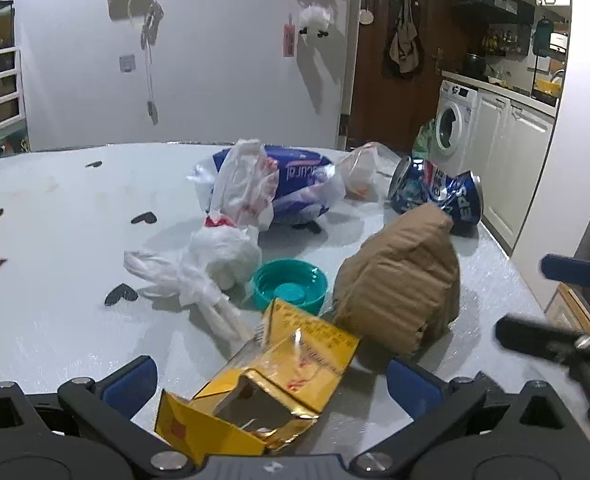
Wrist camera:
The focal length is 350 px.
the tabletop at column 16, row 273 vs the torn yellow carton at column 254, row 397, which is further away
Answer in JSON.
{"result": "tabletop"}

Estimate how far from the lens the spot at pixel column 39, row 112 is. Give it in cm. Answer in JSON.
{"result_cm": 98.0}

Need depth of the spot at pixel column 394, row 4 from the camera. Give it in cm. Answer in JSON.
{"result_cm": 246.7}

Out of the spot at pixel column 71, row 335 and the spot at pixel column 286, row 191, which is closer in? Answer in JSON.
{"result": "spot at pixel column 71, row 335"}

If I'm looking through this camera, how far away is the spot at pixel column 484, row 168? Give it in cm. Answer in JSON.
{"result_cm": 204.0}

